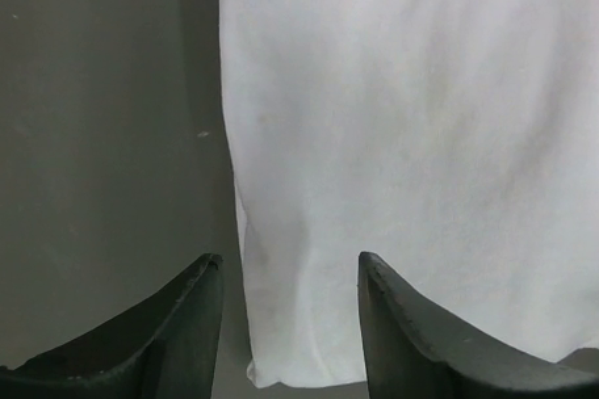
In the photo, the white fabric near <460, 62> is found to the right of the gripper.
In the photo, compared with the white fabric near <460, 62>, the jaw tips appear lower.
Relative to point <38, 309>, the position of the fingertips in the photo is higher.
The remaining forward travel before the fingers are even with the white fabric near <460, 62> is 0.056 meters.
